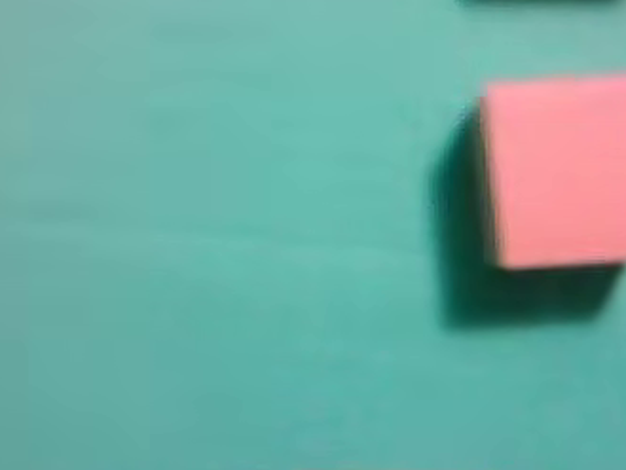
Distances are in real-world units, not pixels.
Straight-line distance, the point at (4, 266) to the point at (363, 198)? About 6.9 centimetres.
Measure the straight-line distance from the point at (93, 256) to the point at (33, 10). Roughly 4.6 centimetres.
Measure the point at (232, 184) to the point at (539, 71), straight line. I'd say 6.2 centimetres.
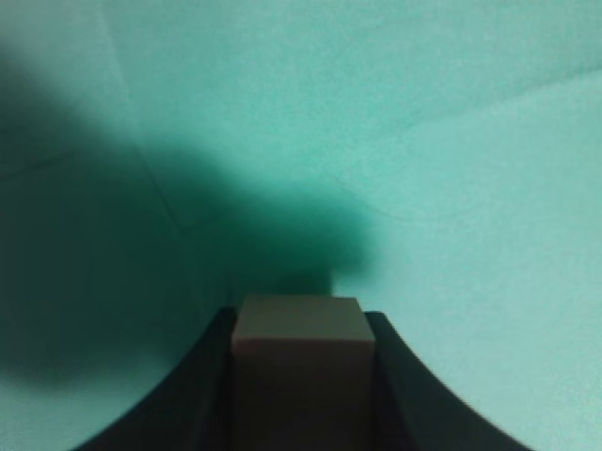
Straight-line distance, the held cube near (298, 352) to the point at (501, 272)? About 7.7 centimetres.
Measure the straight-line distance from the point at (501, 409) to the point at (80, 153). Roughly 14.6 centimetres.
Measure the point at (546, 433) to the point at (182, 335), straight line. I'd say 11.8 centimetres.
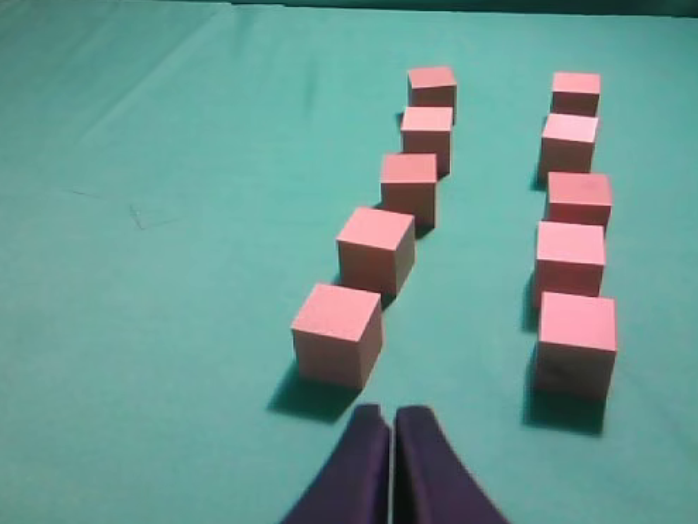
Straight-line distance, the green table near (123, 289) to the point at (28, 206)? About 11.5 centimetres.
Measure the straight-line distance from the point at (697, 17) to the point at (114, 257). Roughly 54.3 centimetres.
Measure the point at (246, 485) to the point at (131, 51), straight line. I'd say 46.0 centimetres.
